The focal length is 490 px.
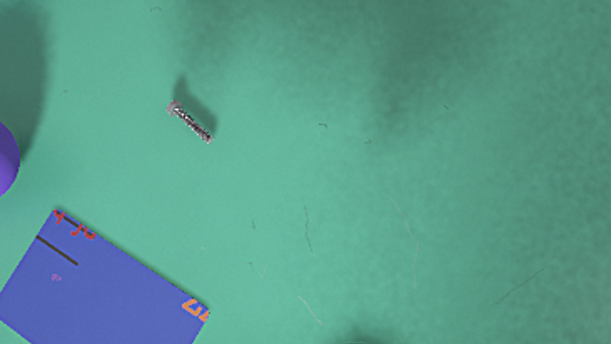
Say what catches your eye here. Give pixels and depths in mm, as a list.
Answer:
- card [99,309]: 197 mm
- bolt [189,121]: 208 mm

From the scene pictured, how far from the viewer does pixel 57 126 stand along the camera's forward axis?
21.7 centimetres

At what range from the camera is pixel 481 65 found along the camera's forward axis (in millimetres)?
210

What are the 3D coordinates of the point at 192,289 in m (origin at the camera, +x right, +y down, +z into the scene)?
(-0.048, 0.049, 0.198)

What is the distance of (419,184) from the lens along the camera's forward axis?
20.1 centimetres

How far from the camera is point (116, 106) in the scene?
217 millimetres

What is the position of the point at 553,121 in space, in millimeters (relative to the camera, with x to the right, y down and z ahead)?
(97, -20, 204)

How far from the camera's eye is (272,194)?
0.204 m

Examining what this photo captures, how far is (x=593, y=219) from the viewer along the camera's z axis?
19.5cm

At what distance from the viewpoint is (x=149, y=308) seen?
0.196 metres

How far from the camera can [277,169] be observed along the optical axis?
206 millimetres
